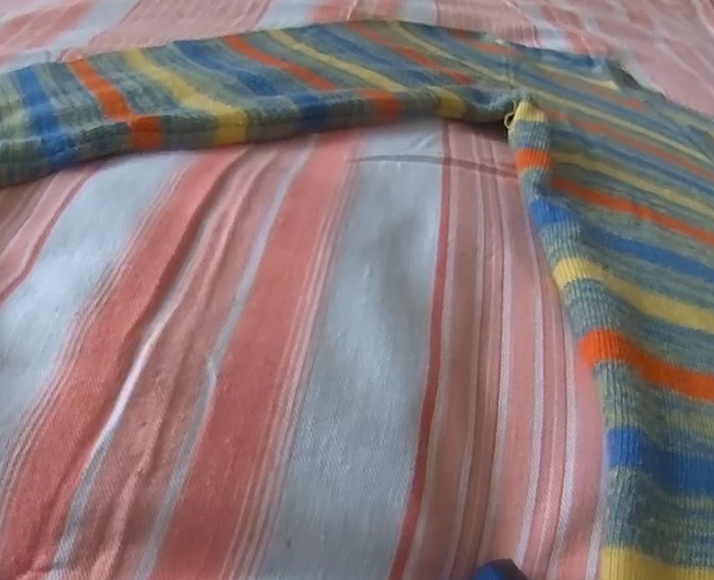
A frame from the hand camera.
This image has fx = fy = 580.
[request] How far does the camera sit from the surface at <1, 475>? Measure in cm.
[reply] 8.7 centimetres
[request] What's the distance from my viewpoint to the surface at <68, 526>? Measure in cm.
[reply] 8.3 centimetres
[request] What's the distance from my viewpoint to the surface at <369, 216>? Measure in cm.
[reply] 16.0 centimetres
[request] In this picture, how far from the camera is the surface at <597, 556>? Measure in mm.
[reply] 96 millimetres
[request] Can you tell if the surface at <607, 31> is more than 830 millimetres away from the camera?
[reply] no
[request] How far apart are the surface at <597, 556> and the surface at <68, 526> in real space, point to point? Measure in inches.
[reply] 3.9 inches
